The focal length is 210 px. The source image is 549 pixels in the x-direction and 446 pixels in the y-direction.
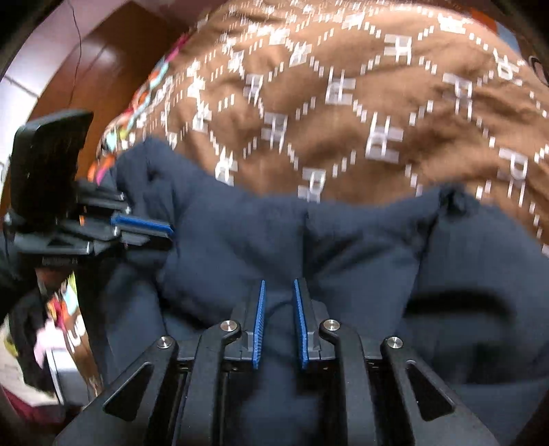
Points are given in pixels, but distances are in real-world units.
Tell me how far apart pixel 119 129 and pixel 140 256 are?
59.6 cm

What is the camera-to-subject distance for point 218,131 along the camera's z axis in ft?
0.596

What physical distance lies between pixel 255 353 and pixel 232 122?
0.603 feet

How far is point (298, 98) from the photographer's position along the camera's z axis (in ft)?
0.505

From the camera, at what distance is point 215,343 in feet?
0.234

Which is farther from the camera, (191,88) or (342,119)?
(191,88)

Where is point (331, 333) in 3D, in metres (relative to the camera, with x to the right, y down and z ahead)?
(0.022, 0.042, 0.076)

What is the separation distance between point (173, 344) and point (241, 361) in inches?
1.13

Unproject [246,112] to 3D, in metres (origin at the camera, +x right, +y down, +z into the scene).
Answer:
(-0.029, -0.110, 0.172)

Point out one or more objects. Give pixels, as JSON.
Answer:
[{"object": "brown blanket", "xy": [360, 103]}, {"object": "wooden panel", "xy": [103, 75]}]

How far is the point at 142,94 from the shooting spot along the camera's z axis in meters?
0.463

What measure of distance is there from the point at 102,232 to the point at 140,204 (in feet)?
0.177

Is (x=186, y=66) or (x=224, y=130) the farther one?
(x=186, y=66)

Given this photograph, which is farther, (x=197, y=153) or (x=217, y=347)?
(x=197, y=153)

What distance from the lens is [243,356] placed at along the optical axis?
0.069 metres

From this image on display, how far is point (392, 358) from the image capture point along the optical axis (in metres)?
0.059

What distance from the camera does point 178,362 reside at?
0.211ft

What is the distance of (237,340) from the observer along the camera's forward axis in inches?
3.05
